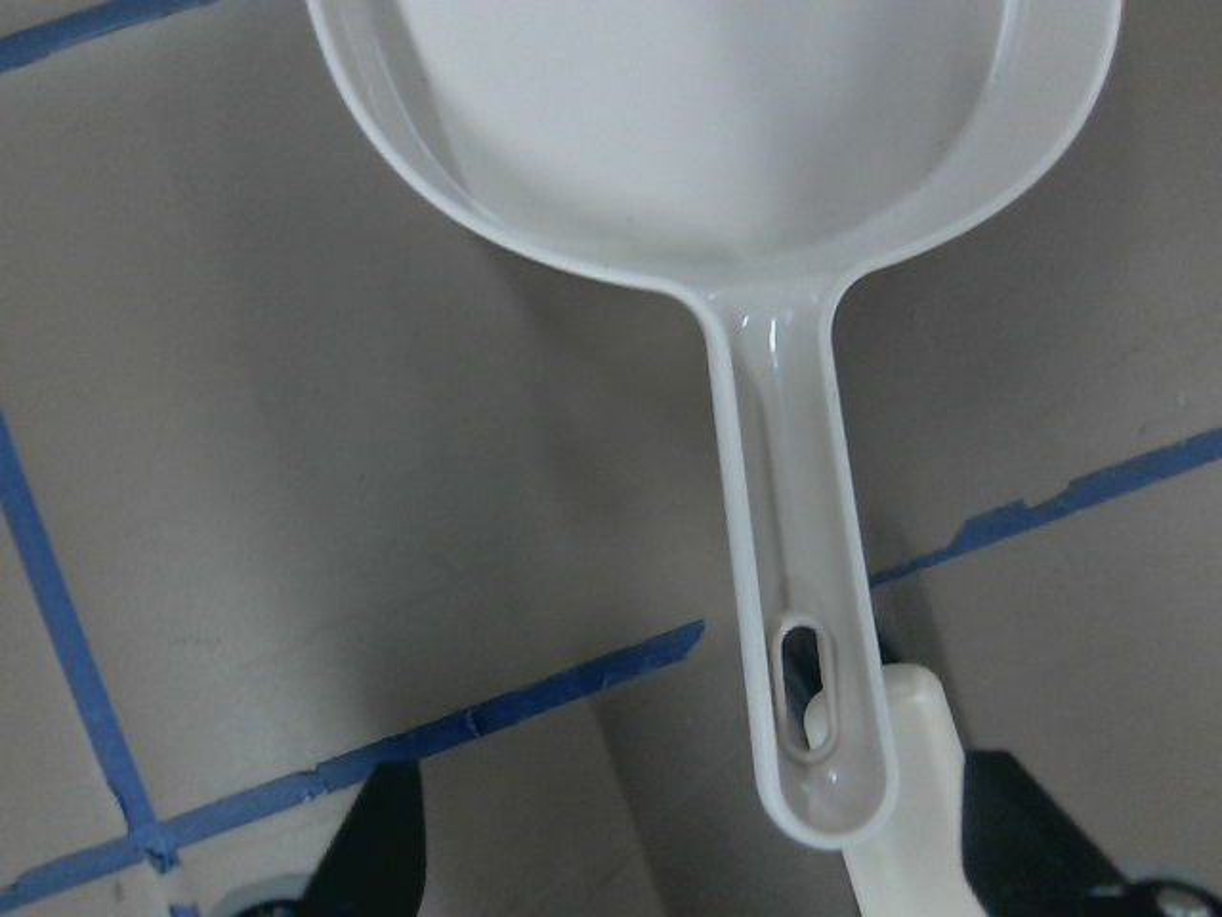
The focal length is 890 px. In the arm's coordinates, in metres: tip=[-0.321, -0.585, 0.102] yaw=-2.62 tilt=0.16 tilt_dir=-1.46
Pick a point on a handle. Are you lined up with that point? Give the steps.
Handle: pixel (795, 543)
Where the gripper would land: (634, 655)
Gap right in the image ~ 0.033 m
Gap up in the image ~ 0.040 m
Image right, in the arm's axes = (cos(yaw), sin(yaw)) = (cos(-2.62), sin(-2.62)) = (-0.867, -0.498)
Image up, in the arm's axes = (-sin(yaw), cos(yaw)) = (0.498, -0.867)
Move = gap right * image right + gap up * image up = 0.033 * (-0.867, -0.498) + 0.040 * (0.498, -0.867) = (-0.009, -0.051) m
Target = tip + move = (-0.321, -0.585) + (-0.009, -0.051) = (-0.330, -0.636) m
Length of the move = sqrt((-0.009)**2 + (-0.051)**2) = 0.052 m
Lined up (within 0.02 m)? 0.052 >= 0.02, so no
